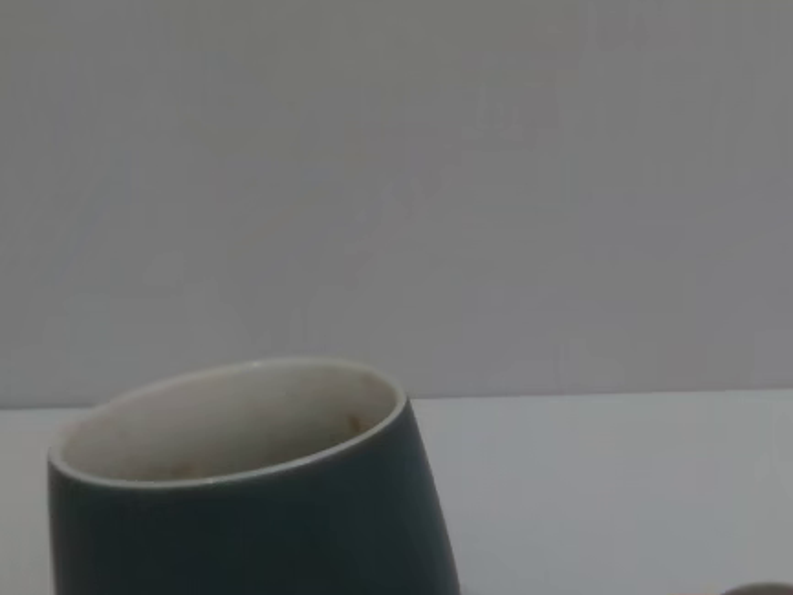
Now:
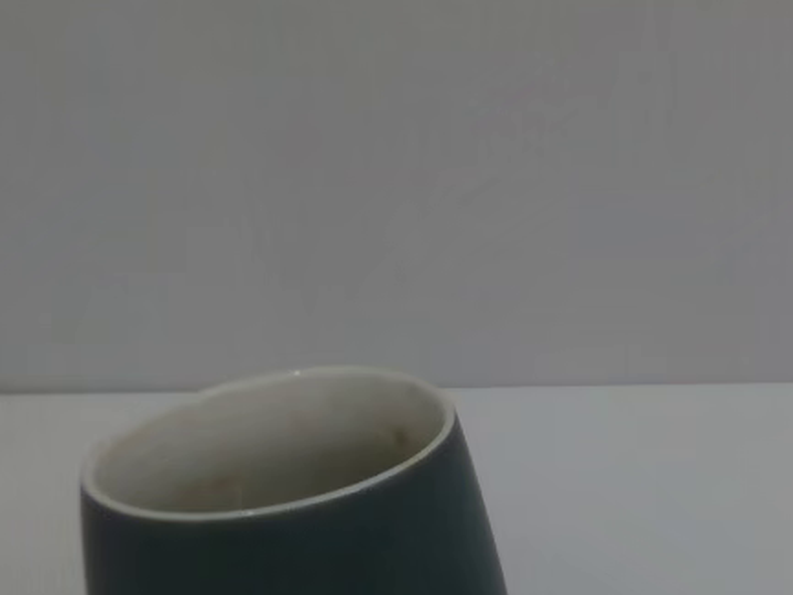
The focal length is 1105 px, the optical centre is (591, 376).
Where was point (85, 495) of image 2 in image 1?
[53, 470]
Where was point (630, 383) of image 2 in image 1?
[577, 392]
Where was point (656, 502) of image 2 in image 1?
[601, 498]
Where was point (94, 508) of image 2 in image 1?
[62, 480]
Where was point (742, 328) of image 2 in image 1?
[683, 338]
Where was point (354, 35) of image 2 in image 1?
[308, 55]
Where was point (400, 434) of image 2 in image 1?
[354, 419]
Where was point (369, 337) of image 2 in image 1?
[321, 348]
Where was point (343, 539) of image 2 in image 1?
[302, 506]
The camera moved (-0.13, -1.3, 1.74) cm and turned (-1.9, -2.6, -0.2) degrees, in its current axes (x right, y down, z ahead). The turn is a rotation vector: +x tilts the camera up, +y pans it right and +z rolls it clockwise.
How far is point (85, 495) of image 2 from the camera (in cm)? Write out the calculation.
In image 1: (53, 470)
Lens distortion: small
With the camera's turn undone = (53, 470) rotated by (1.9, 2.6, 0.2) degrees = (115, 430)
Parallax in y = 430 − 495 = -65 px
Pixels from centre = 430 − 376 = 54 px
Depth = (focal length × move down − pixels from centre × move ahead) / parallax = (1105 × (-1.3) − 54 × 1.74) / (-65) = (-1436.5 − 93.96) / (-65) = -1530.46 / (-65) = 23.5 cm
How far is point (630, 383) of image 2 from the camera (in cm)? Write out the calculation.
In image 1: (577, 392)
Lens distortion: small
With the camera's turn undone = (577, 392) rotated by (1.9, 2.6, 0.2) degrees = (627, 355)
Parallax in y = 355 − 383 = -28 px
Pixels from centre = 355 − 376 = -21 px
Depth = (focal length × move down − pixels from centre × move ahead) / parallax = (1105 × (-1.3) − (-21) × 1.74) / (-28) = (-1436.5 − (-36.54)) / (-28) = -1399.96 / (-28) = 50.0 cm
